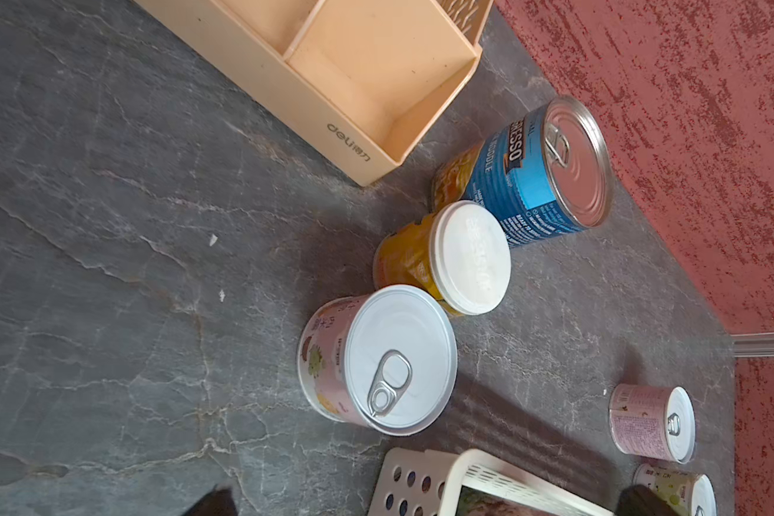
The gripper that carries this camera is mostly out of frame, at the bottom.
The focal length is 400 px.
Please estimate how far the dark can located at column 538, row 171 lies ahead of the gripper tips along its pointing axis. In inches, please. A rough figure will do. Approximately 7 inches.
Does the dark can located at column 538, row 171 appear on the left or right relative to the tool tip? Looks like right.
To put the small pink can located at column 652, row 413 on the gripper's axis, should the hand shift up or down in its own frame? Go down.
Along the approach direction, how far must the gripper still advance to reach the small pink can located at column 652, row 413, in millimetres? 258 millimetres more.
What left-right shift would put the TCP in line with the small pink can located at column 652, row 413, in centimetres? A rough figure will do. Roughly 24 centimetres to the right.
